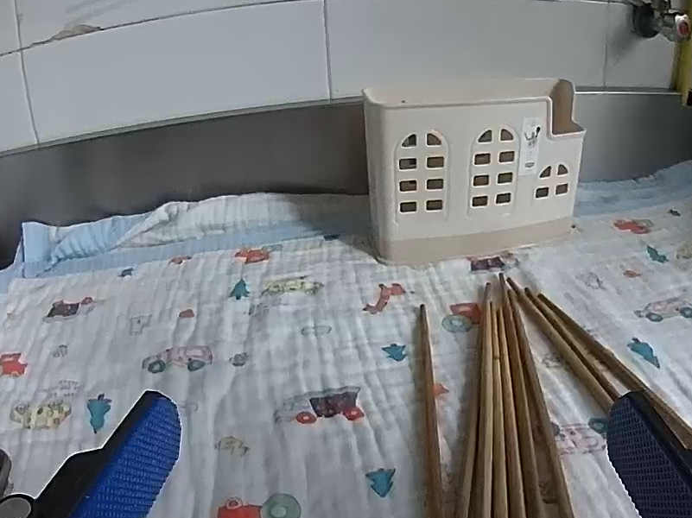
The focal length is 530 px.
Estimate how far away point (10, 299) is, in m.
0.412
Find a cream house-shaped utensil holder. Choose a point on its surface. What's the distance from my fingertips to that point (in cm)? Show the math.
Where the fingertips would meet: pixel (392, 385), depth ≈ 13.1 cm
Cream house-shaped utensil holder: pixel (471, 169), depth ≈ 43.1 cm
Forward = object depth − fingertip depth = 43.1 − 13.1 = 30.0 cm
Right of the fingertips ≈ 6.4 cm
Down from the fingertips ≈ -9.8 cm
Straight-line distance = √(forward² + right² + down²) = √(30.0² + 6.4² + (-9.8)²) = 32.2 cm
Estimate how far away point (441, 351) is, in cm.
35.8
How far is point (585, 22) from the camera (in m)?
0.554
